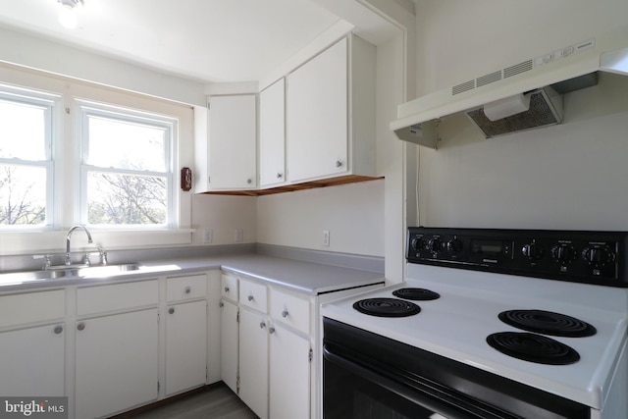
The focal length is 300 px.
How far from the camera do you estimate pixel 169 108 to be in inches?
102

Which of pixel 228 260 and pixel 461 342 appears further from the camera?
pixel 228 260

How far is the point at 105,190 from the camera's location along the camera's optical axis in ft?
7.76

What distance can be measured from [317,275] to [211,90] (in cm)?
176

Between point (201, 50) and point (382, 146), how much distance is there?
1367mm

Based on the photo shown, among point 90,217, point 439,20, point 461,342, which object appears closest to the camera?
point 461,342

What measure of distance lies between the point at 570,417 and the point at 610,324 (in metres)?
0.54

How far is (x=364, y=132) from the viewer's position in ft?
5.33

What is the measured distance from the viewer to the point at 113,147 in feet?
7.95

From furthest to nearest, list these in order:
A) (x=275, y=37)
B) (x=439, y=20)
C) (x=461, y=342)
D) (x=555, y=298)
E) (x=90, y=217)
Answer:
(x=90, y=217) → (x=275, y=37) → (x=439, y=20) → (x=555, y=298) → (x=461, y=342)

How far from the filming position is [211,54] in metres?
2.05

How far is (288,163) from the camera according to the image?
1989 mm

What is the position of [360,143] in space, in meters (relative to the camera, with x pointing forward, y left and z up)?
(1.61, -0.25, 0.35)

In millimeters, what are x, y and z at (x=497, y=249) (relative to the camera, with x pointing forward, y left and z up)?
(1188, -715, -157)

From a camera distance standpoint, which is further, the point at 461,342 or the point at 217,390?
the point at 217,390

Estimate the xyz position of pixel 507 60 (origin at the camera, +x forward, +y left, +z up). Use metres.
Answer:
(1.30, -0.83, 0.64)

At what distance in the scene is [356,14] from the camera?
1.44 meters

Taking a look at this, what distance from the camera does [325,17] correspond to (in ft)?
5.39

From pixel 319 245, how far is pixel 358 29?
54.4 inches

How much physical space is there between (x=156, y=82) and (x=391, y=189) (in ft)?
6.59

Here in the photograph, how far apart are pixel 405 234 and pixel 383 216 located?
1.00 feet

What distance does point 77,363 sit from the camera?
1.69 meters

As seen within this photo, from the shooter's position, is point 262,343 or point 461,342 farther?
point 262,343
